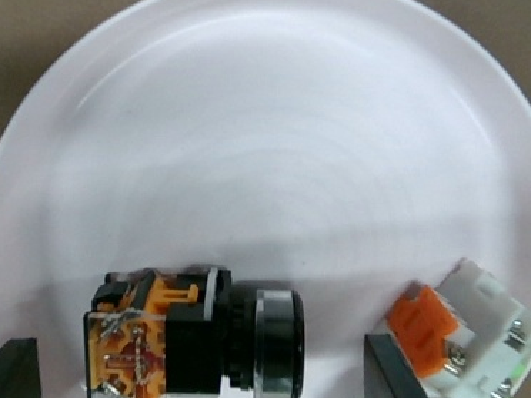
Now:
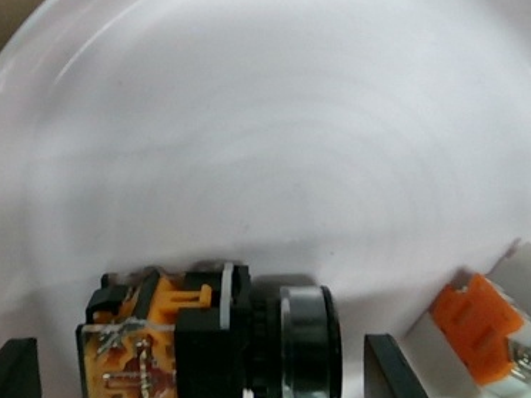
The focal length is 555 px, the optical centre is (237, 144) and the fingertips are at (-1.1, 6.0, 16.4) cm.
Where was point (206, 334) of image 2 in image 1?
[192, 324]
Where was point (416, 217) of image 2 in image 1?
[375, 235]
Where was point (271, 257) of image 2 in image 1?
[252, 263]
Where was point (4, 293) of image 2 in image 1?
[23, 285]
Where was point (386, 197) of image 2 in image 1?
[350, 217]
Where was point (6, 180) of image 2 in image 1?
[31, 189]
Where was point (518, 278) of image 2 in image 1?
[460, 291]
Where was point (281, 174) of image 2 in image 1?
[262, 193]
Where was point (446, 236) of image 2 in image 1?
[401, 251]
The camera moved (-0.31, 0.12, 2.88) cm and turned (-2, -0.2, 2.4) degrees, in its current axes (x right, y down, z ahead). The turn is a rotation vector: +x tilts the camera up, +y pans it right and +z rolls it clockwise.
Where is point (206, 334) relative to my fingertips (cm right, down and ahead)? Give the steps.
Match in image 1: (192, 324)
Lens distortion: small
With the camera's turn undone = (192, 324) rotated by (2, 0.2, -2.4) degrees = (202, 304)
Disparity in y = 304 - 334 = -30 px
Pixels from centre = 304 - 144 = 160 px
Depth = (focal length * move down - pixels from centre * move ahead) / disparity = (555 * 0.12 - 160 * 2.88) / (-30) = (66.6 - 460.8) / (-30) = -394.2 / (-30) = 13.1 cm
Right of the camera = (x - centre x) * depth / focal length = (206 - 237) * 13.1 / 555 = -0.7 cm
Down from the camera = (y - centre y) * depth / focal length = (334 - 144) * 13.1 / 555 = 4.5 cm
From the fingertips = (right, down, depth) - fingertips = (-0.7, 4.5, 13.1) - (-1.1, 6.0, 16.4) = (0.4, -1.5, -3.3) cm
Between the fingers? no
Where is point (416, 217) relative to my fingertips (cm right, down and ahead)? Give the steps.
Match in image 1: (375, 235)
Lens distortion: small
With the camera's turn undone = (375, 235) rotated by (2, 0.2, -2.4) degrees = (380, 209)
Disparity in x = 380 - 416 = -36 px
Pixels from centre = 380 - 237 = 143 px
Depth = (focal length * move right - pixels from centre * move ahead) / disparity = (555 * (-0.31) - 143 * 2.88) / (-36) = (-172.05 - 411.84) / (-36) = -583.89 / (-36) = 16.2 cm
Right of the camera = (x - centre x) * depth / focal length = (416 - 237) * 16.2 / 555 = 5.2 cm
Down from the camera = (y - centre y) * depth / focal length = (217 - 144) * 16.2 / 555 = 2.1 cm
From the fingertips = (right, down, depth) - fingertips = (5.2, 2.1, 16.2) - (-1.1, 6.0, 16.4) = (6.3, -3.9, -0.2) cm
Between the fingers? no
